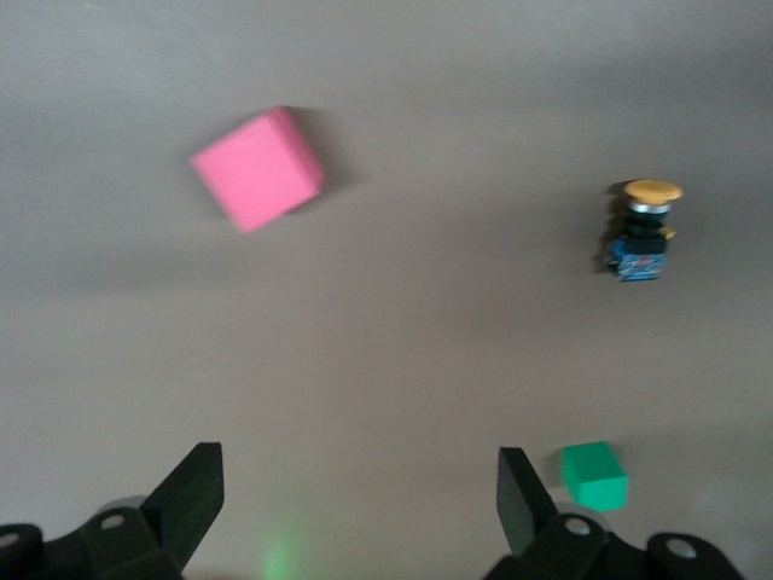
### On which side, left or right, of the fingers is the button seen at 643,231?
right

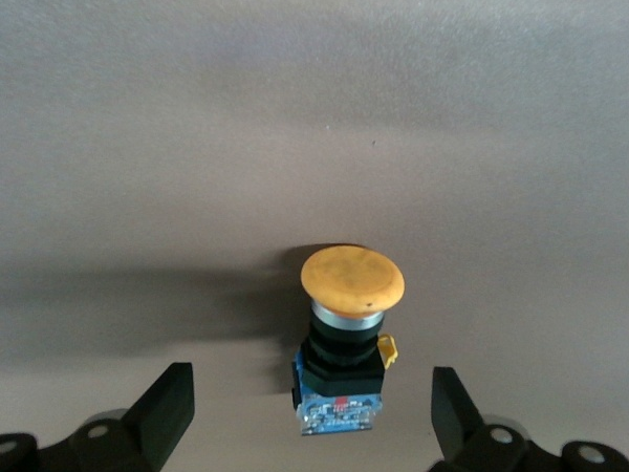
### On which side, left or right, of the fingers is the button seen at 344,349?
right

